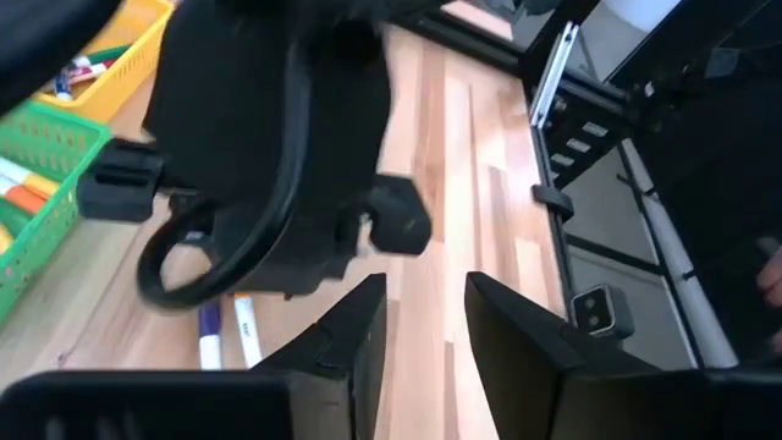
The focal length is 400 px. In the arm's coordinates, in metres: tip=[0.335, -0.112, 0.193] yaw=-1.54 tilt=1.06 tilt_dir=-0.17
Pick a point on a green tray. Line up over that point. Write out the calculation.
Green tray: pixel (53, 141)
Where the gripper would land: (305, 434)
Offset right in the picture ≈ -0.205 m
Offset up in the picture ≈ 0.159 m
Picture right, in the arm's axes = (cos(yaw), sin(yaw)) = (cos(-1.54), sin(-1.54)) = (0.031, -1.000)
Picture up, in the arm's axes = (-sin(yaw), cos(yaw)) = (1.000, 0.031)
Move = offset right × picture right + offset up × picture up = -0.205 × (0.031, -1.000) + 0.159 × (1.000, 0.031) = (0.153, 0.210) m
Target = tip + move = (0.335, -0.112) + (0.153, 0.210) = (0.488, 0.098) m
Distance to move = √(0.153² + 0.210²) = 0.260 m
Lined up to begin with (within 0.02 m)? 0.260 ≥ 0.02, so no
